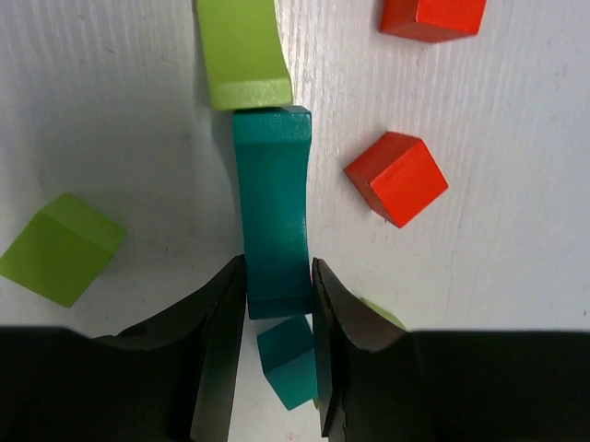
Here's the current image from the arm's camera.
> Work out whether the spot at (x=195, y=226) or the spot at (x=139, y=22) is the more distant one.
the spot at (x=195, y=226)
> Does the spot at (x=556, y=33) or the spot at (x=523, y=269) sit farther from the camera?
the spot at (x=523, y=269)
> Estimate the camera's range to the spot at (x=453, y=29). [centimeters]
approx. 11.7 cm
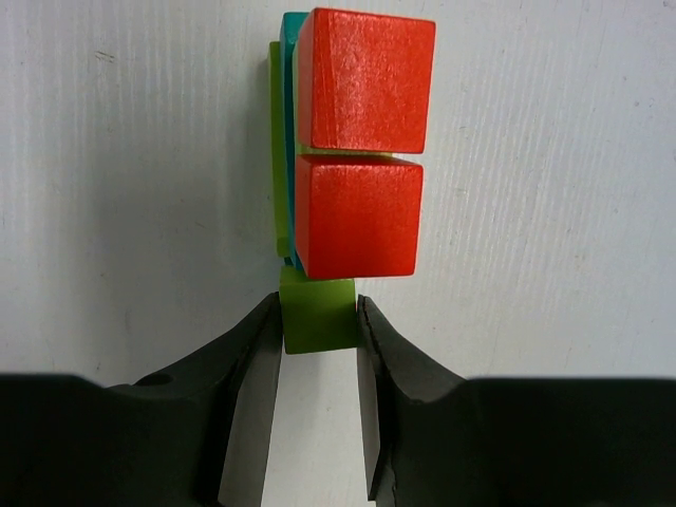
> Work out whether the spot at (x=566, y=50) or the spot at (x=483, y=365) is the more distant one.
the spot at (x=483, y=365)
> Does the spot at (x=160, y=428) or the spot at (x=424, y=73) sit farther from the camera?
the spot at (x=424, y=73)
> Estimate the camera's range to the spot at (x=530, y=52). [centimeters]
approx. 17.9 cm
